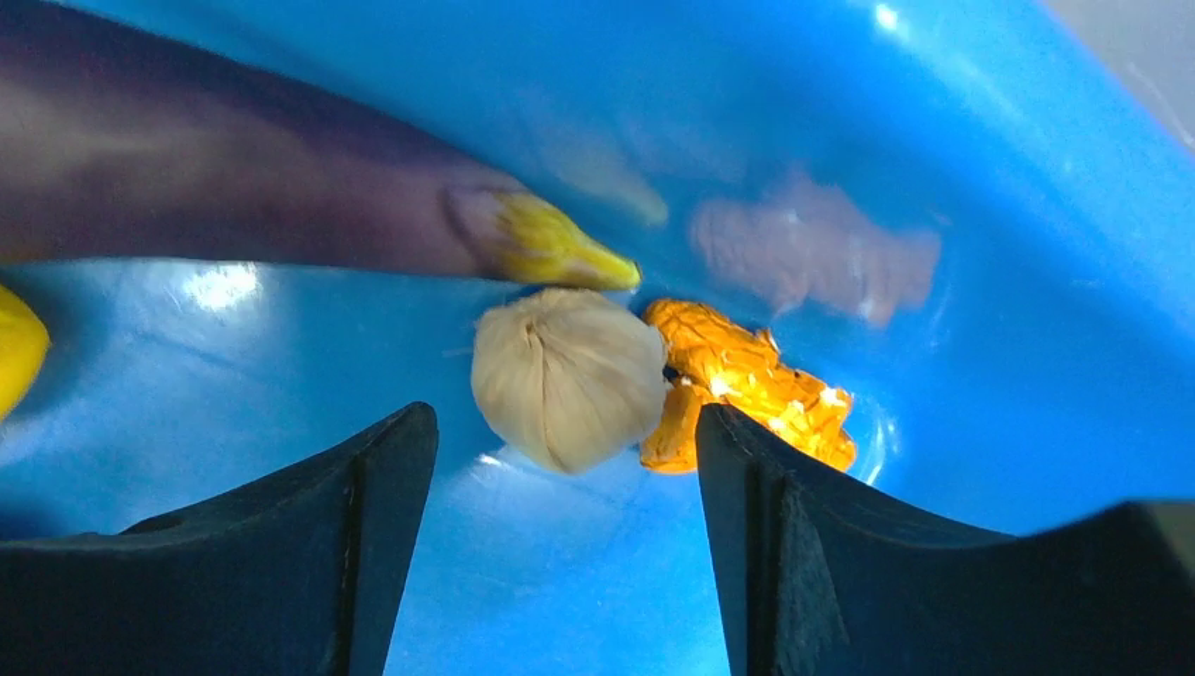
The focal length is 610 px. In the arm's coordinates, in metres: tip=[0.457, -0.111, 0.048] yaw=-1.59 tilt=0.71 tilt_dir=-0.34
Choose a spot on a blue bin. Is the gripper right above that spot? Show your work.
Blue bin: pixel (226, 365)
Spot straight below the gripper: (564, 414)
Gap right in the image ≈ -0.079 m
Gap up in the image ≈ 0.012 m
Image right, in the arm's axes = (cos(yaw), sin(yaw)) = (cos(-1.59), sin(-1.59)) = (-0.019, -1.000)
Image up, in the arm's axes = (-sin(yaw), cos(yaw)) = (1.000, -0.019)
Move = gap right × image right + gap up × image up = -0.079 × (-0.019, -1.000) + 0.012 × (1.000, -0.019) = (0.014, 0.079) m
Target = tip + move = (0.457, -0.111) + (0.014, 0.079) = (0.471, -0.032) m
Distance to move = √(0.014² + 0.079²) = 0.080 m
Lined up (within 0.02 m)? 0.080 ≥ 0.02, so no
